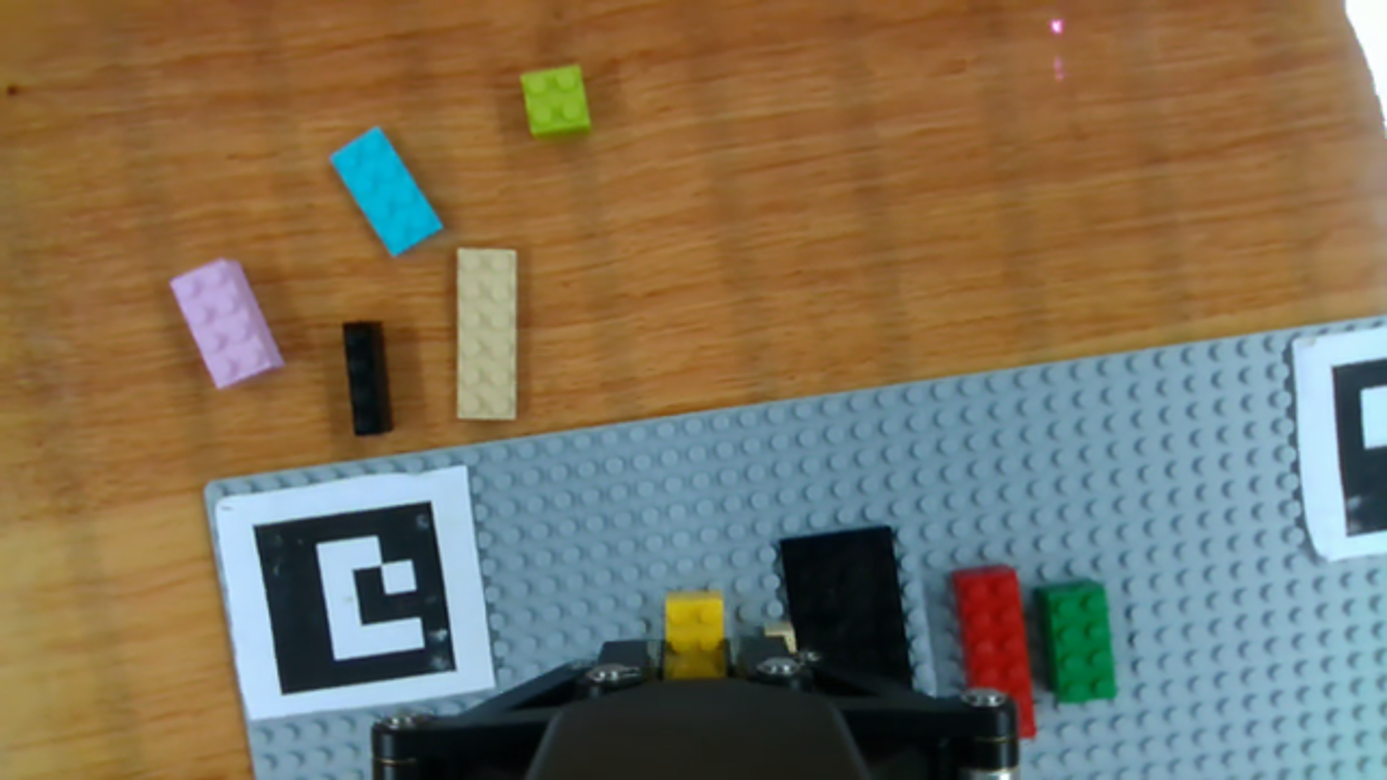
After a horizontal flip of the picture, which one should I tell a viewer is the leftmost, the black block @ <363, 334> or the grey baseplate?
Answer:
the grey baseplate
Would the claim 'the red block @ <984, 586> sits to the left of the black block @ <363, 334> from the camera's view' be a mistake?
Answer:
yes
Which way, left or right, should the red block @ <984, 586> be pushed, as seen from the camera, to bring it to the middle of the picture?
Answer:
left
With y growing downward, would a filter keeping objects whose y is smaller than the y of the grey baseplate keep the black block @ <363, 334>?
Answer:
yes
